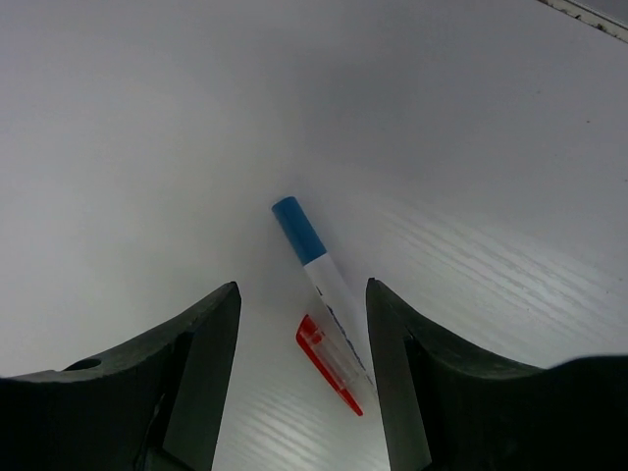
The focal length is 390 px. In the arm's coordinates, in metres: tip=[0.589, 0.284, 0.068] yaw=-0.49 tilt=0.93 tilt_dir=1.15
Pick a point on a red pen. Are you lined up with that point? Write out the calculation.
Red pen: pixel (328, 358)
Going straight down, the gripper lands at: (310, 283)
Gap right in the picture ≈ 0.007 m
Gap up in the picture ≈ -0.034 m
Picture right, in the arm's axes = (cos(yaw), sin(yaw)) = (cos(-0.49), sin(-0.49)) = (0.882, -0.471)
Picture up, in the arm's axes = (-sin(yaw), cos(yaw)) = (0.471, 0.882)
Move = gap right × picture right + gap up × picture up = 0.007 × (0.882, -0.471) + (-0.034) × (0.471, 0.882) = (-0.010, -0.033) m
Goal = tip + move = (0.589, 0.284) + (-0.010, -0.033) = (0.579, 0.251) m
Length of the move = √((-0.010)² + (-0.033)²) = 0.034 m
Lined up (within 0.02 m)? 0.034 ≥ 0.02, so no
